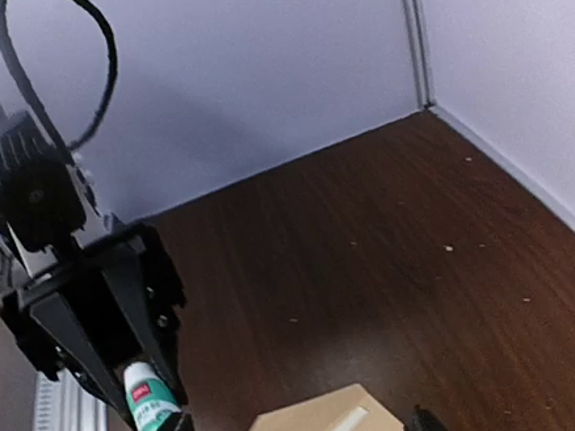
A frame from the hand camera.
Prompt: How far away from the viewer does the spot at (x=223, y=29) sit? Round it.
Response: 74 centimeters.

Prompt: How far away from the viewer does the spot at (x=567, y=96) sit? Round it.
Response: 52 centimeters.

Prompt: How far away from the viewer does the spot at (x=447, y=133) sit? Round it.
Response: 81 centimeters.

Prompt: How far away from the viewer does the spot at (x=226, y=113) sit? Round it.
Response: 83 centimeters.

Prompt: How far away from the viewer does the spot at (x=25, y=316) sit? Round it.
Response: 20 centimeters.

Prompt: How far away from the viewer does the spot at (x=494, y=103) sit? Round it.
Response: 71 centimeters.

